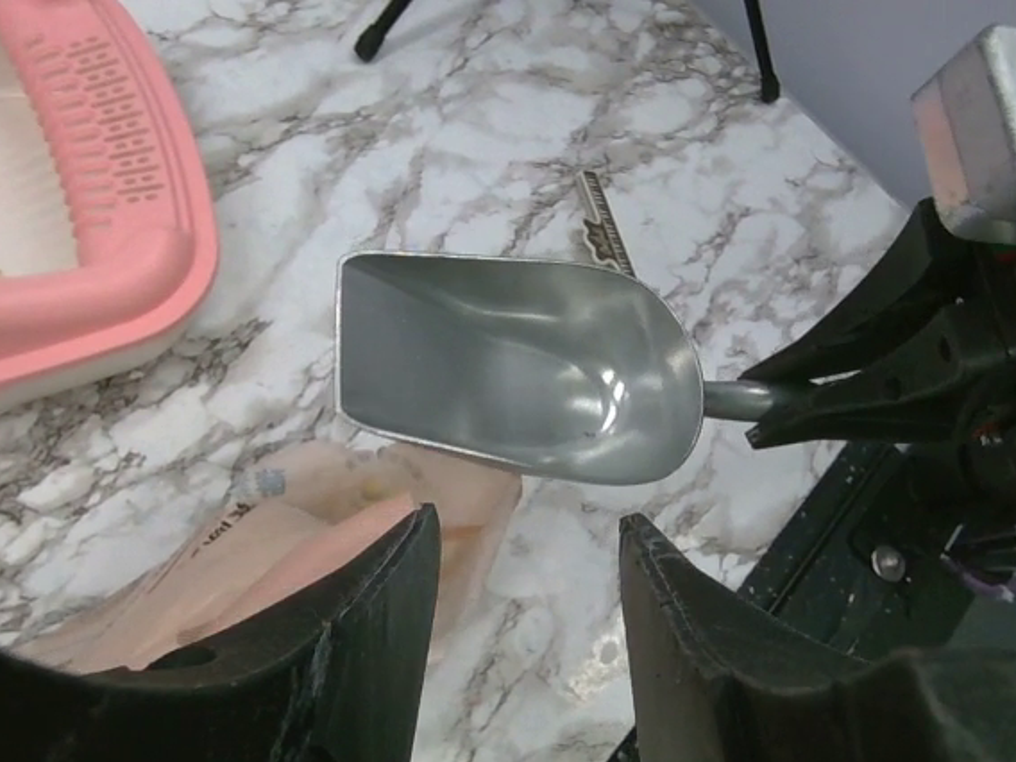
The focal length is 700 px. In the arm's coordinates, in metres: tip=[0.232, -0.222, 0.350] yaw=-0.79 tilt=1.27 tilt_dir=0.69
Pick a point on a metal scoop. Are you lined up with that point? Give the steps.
Metal scoop: at (519, 365)
Going straight down, the gripper lands at: (403, 652)
Error right in the picture: about 0.019 m
Error up in the picture: about 0.088 m
Picture right, in the arm's axes = (cos(yaw), sin(yaw)) = (cos(-0.79), sin(-0.79)) = (0.704, -0.710)
Picture up, in the arm's axes = (-sin(yaw), cos(yaw)) = (0.710, 0.704)
Move = error right * picture right + error up * picture up = 0.019 * (0.704, -0.710) + 0.088 * (0.710, 0.704) = (0.076, 0.048) m
Goal = tip + move = (0.232, -0.222) + (0.076, 0.048) = (0.308, -0.174) m
Length of the move = sqrt(0.076^2 + 0.048^2) = 0.090 m
Lined up (within 0.02 m)? 0.090 >= 0.02, so no
